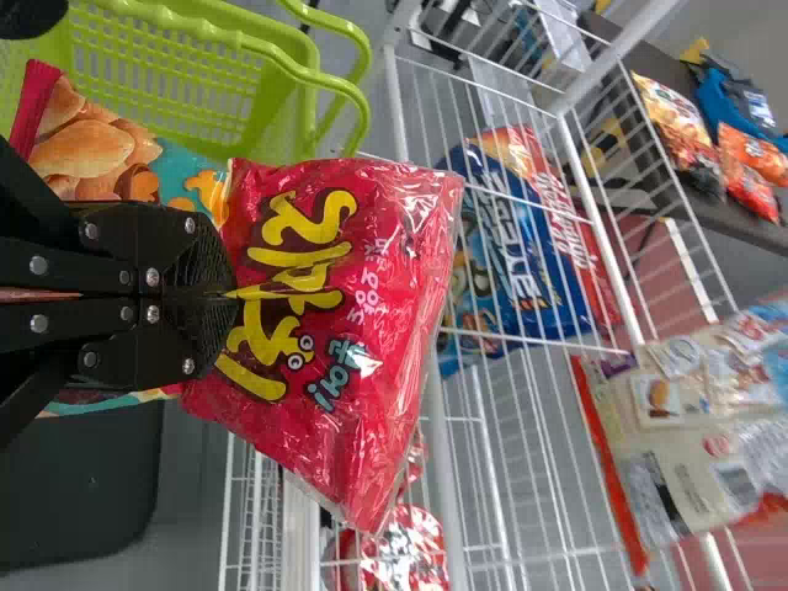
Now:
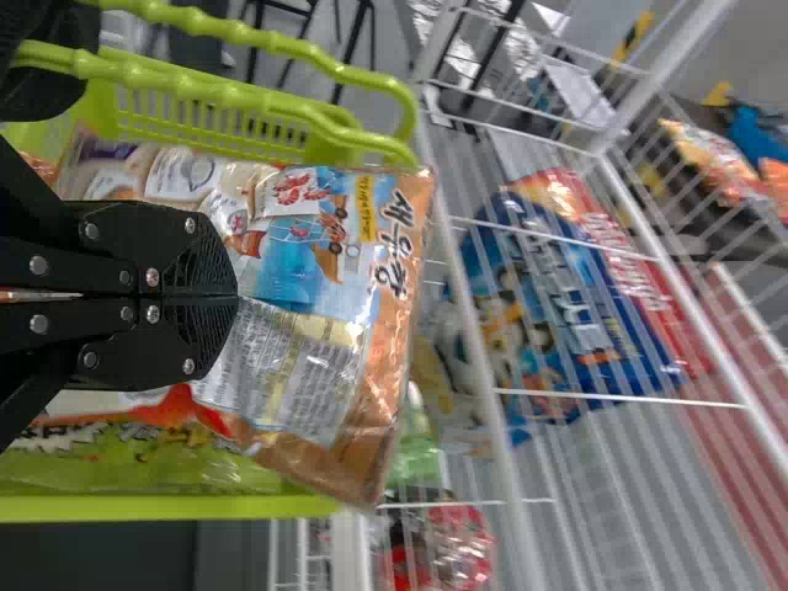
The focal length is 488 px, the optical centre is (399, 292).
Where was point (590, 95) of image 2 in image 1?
[573, 37]
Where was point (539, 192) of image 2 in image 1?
[499, 148]
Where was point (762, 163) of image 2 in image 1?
[720, 128]
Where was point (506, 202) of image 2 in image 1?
[467, 153]
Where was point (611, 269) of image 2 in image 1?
[551, 227]
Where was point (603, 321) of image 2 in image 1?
[537, 273]
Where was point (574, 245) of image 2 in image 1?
[521, 203]
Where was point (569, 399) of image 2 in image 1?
[497, 339]
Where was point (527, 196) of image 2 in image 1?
[487, 150]
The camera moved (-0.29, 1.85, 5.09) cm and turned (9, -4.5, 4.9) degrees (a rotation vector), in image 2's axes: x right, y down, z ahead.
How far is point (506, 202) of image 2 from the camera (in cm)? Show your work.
In image 1: (467, 153)
Lens distortion: small
Corrected for the turn = (467, 153) rotated by (-9, 4.5, -4.9) degrees = (495, 225)
Disparity in y = 225 - 202 = 23 px
Pixels from centre = 225 - 292 = -67 px
Depth = (focal length * move down - pixels from centre * move ahead) / disparity = (488 * 1.85 - (-67) * 5.09) / 23 = (902.8 - (-341.03)) / 23 = 1243.83 / 23 = 54.1 cm
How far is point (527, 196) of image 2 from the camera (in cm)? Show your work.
In image 1: (487, 150)
Lens distortion: small
Corrected for the turn = (487, 150) rotated by (-9, 4.5, -4.9) degrees = (514, 220)
Disparity in y = 220 - 196 = 24 px
Pixels from centre = 220 - 292 = -72 px
Depth = (focal length * move down - pixels from centre * move ahead) / disparity = (488 * 1.85 - (-72) * 5.09) / 24 = (902.8 - (-366.48)) / 24 = 1269.28 / 24 = 52.9 cm
